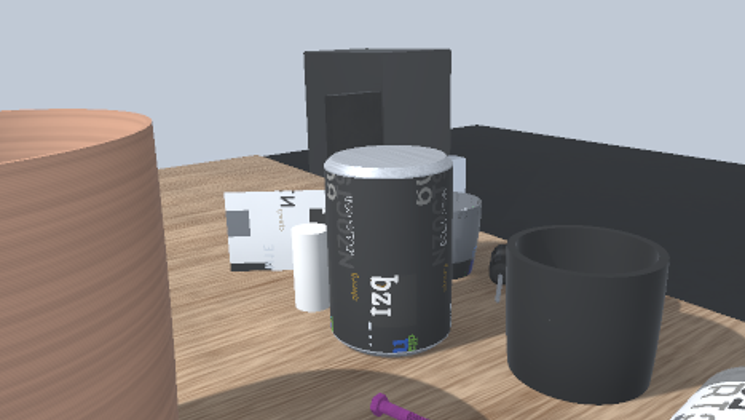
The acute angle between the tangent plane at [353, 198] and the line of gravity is 0°.
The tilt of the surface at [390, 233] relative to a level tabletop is 90°.
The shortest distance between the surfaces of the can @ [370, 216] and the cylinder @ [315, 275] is 0.6 in.
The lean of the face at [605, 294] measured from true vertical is 0°.
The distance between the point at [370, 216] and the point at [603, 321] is 4.9 in.
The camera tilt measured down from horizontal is 16°.
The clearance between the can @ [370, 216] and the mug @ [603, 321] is 1.3 in.
